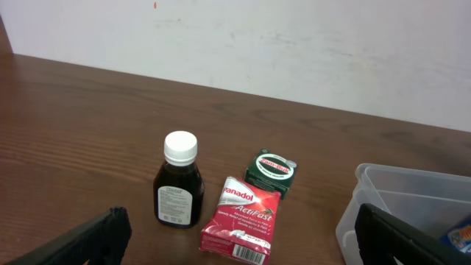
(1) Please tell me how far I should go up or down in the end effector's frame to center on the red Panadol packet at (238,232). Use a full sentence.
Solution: In the end effector frame, the vertical misalignment between the approach axis and the red Panadol packet at (238,232) is 120 mm down.
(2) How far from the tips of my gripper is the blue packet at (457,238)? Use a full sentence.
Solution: Right now, the blue packet at (457,238) is 321 mm from the gripper tips.
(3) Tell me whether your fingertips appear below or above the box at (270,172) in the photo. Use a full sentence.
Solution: The fingertips appear below the box at (270,172) in the photo.
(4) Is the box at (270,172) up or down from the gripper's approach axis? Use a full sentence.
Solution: To aim directly at the box at (270,172), the end effector must shift, in its own frame, down.
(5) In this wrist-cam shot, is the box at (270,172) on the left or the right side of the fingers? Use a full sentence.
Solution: With respect to the fingers, the box at (270,172) is located on the right.
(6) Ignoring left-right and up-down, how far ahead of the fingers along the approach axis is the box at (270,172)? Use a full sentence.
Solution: Along where the gripper points, the separation between its tips and the box at (270,172) is 202 mm.
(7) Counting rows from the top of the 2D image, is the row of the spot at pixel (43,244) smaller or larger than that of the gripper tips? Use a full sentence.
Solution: The row number is larger for the spot at pixel (43,244).
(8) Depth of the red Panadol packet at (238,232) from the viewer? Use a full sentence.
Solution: The estimated depth of the red Panadol packet at (238,232) from the camera is 236 mm.
